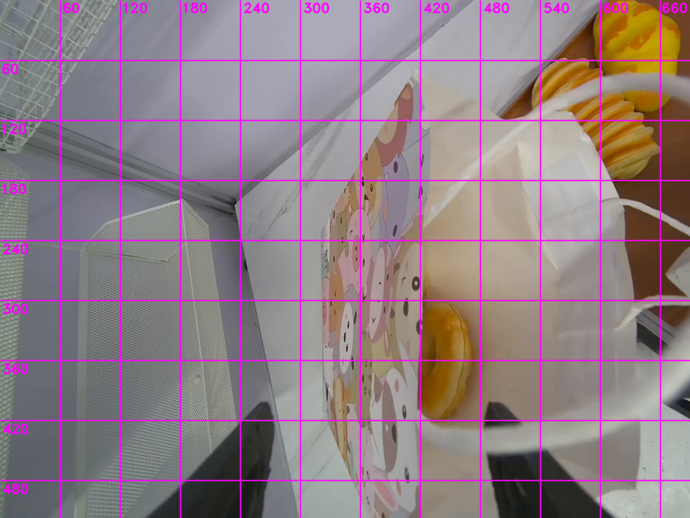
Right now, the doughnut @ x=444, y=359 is 18.5 cm from the gripper tips.
